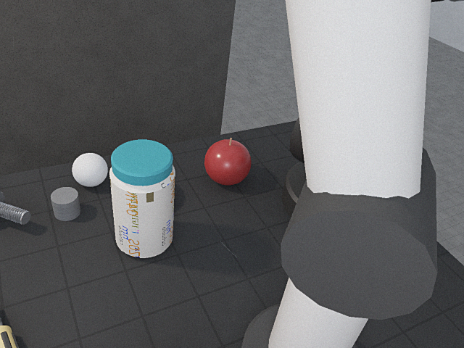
The cylinder @ [65, 204] has a depth from the camera of forty-seven centimetres.
The straight-line distance between pixel [282, 77] and the ball @ [90, 170] is two hundred thirteen centimetres.
Comparing the jar @ [143, 197] and the ball @ [90, 170], the more distant object is the ball.
Of pixel [228, 188] and pixel [407, 63], the one nearer the lens is pixel [407, 63].
The camera's distance to pixel [288, 306] comes out to thirty centimetres.
From where the picture was taken, pixel [71, 199] is about forty-eight centimetres away.
By my estimate, pixel [389, 273] is twenty-one centimetres from the camera.
